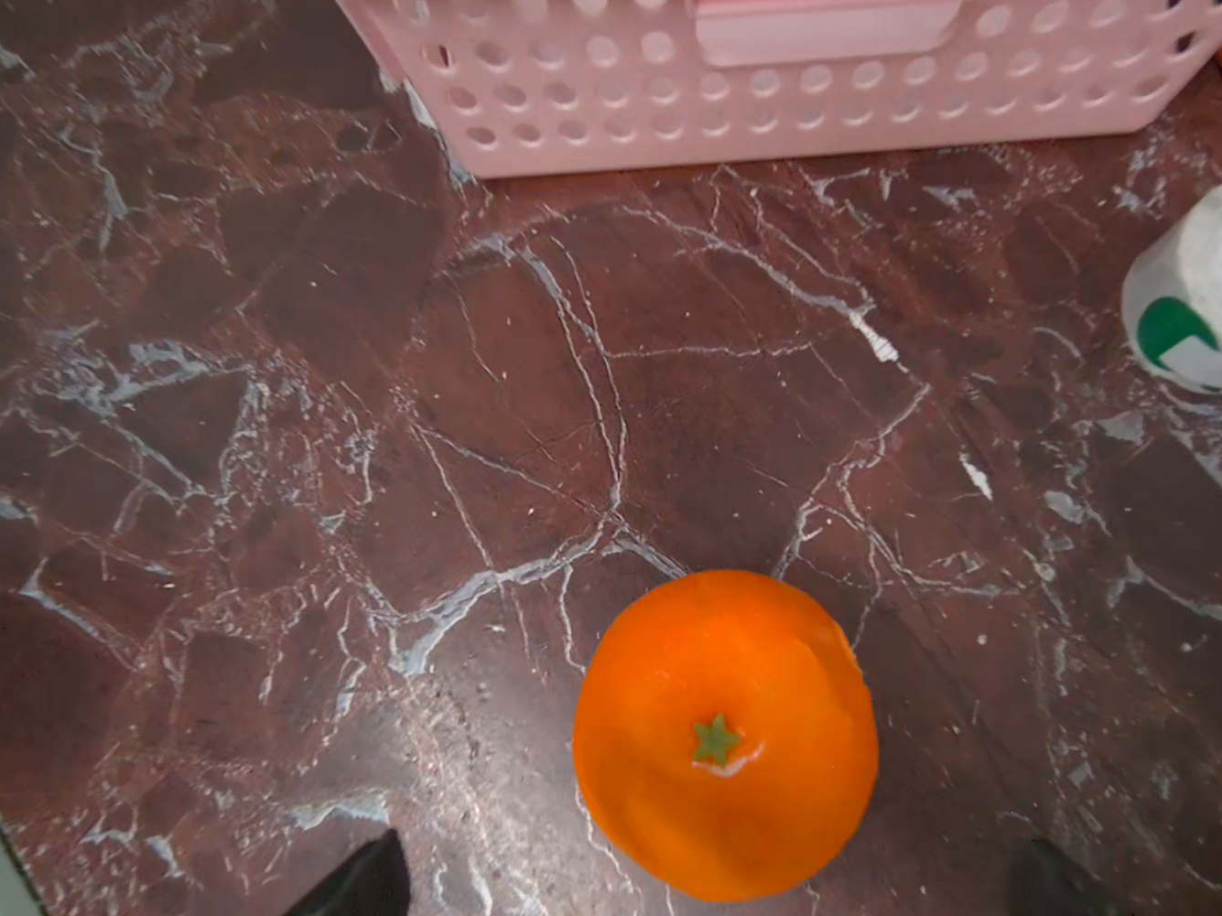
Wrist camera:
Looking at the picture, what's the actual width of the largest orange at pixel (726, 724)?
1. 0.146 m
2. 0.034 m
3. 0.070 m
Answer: 3. 0.070 m
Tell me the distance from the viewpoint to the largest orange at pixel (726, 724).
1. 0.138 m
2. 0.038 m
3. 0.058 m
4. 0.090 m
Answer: 1. 0.138 m
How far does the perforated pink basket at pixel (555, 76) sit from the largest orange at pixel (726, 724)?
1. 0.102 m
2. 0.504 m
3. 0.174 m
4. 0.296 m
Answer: 3. 0.174 m
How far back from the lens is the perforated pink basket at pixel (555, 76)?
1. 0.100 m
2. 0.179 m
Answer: 2. 0.179 m
